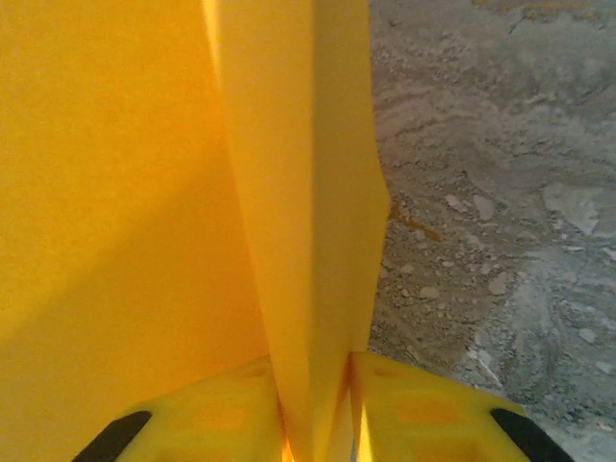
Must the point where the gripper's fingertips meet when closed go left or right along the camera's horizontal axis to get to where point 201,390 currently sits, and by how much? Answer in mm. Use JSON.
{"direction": "left", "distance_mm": 22}

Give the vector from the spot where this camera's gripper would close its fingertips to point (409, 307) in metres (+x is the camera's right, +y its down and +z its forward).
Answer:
(0.023, -0.016, 0.001)

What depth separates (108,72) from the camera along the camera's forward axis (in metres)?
0.076

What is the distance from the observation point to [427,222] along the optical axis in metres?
0.087

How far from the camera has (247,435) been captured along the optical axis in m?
0.056

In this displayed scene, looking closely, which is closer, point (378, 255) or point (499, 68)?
point (499, 68)

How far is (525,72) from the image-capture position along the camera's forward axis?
70 millimetres

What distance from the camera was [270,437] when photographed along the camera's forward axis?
6.3 cm

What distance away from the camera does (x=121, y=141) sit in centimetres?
7.9

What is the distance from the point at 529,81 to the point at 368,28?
0.036m

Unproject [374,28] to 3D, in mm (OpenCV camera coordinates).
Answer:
(14, -45, 84)

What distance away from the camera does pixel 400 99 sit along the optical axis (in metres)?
0.084

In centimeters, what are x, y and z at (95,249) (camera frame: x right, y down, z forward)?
(-4.7, 0.4, 8.2)

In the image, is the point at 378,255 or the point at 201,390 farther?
the point at 378,255

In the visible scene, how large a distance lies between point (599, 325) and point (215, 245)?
7.9 cm

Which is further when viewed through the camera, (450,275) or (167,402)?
(450,275)

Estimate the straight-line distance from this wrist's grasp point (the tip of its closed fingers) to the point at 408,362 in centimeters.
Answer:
2.4

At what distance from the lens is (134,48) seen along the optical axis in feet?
0.246

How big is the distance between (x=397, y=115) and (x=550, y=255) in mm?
43

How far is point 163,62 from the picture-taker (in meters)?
0.075

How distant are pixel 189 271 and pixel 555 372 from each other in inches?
3.21

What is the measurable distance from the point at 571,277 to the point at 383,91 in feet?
0.180

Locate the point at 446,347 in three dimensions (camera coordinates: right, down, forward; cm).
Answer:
(3.2, 2.8, 9.1)
